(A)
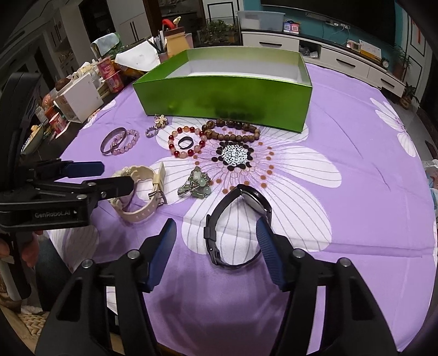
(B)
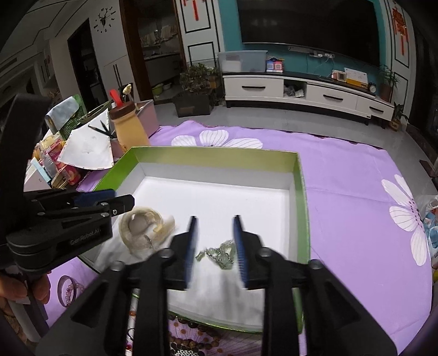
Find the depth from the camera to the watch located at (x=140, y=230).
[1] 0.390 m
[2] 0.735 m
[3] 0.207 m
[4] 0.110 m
[3]
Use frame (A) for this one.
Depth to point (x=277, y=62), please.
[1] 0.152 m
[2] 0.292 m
[2]
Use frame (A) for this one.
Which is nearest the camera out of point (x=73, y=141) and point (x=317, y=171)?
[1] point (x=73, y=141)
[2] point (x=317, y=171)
[2]
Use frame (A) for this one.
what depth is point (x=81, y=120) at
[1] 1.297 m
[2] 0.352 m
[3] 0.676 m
[2]
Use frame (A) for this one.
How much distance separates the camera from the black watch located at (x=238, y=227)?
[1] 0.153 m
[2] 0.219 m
[1]
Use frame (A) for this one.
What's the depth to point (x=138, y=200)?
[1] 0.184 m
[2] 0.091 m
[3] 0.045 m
[1]
